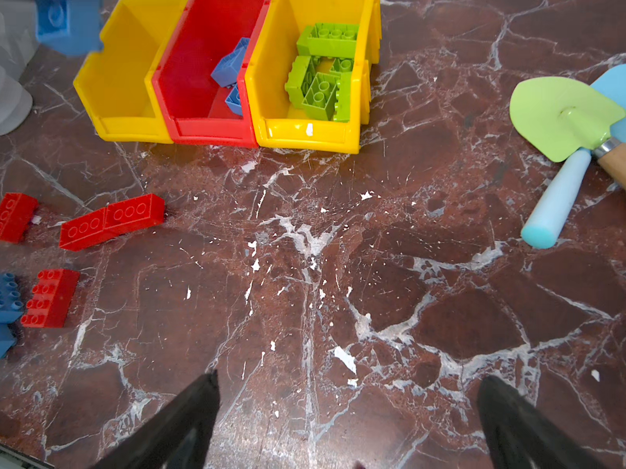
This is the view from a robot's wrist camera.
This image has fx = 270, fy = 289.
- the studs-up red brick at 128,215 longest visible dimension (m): 0.137
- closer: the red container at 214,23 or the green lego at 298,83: green lego
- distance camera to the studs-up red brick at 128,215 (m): 0.328
